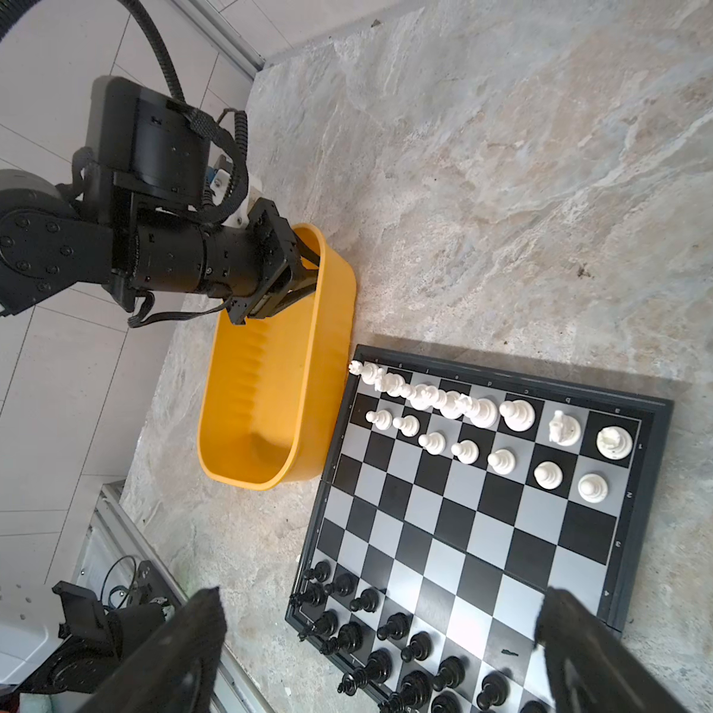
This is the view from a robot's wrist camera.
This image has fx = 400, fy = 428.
1. Measuring the white chessmen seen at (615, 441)'s sideways offset from the gripper along the camera's left-to-right axis, is it negative or positive? Answer in JSON.
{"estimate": "positive"}
2. If I put my fingers on the left side of the white chessmen, from the camera's view, are they between the white chessmen and the white pawn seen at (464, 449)? Answer in JSON.
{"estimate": "yes"}
